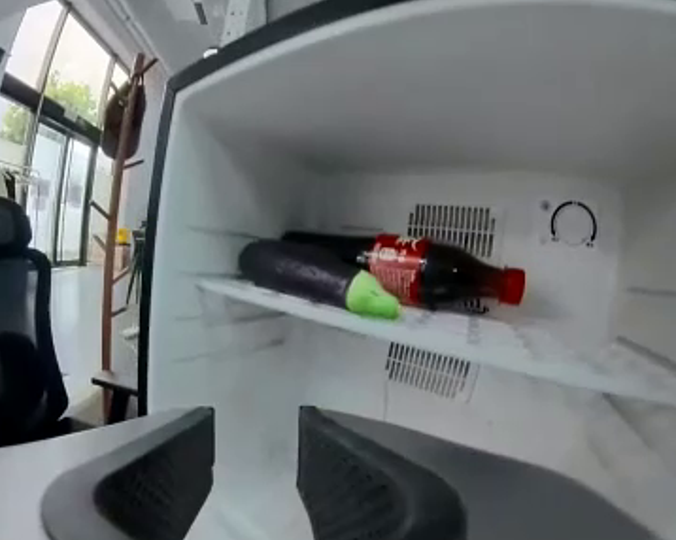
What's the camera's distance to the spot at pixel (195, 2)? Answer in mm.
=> ~2954 millimeters
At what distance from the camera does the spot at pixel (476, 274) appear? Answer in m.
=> ~0.235 meters
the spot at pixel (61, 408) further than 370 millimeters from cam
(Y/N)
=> Y
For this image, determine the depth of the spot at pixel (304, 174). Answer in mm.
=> ~341 millimeters
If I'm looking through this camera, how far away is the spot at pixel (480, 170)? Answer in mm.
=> ~279 millimeters
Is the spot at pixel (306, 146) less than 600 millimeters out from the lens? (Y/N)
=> Y
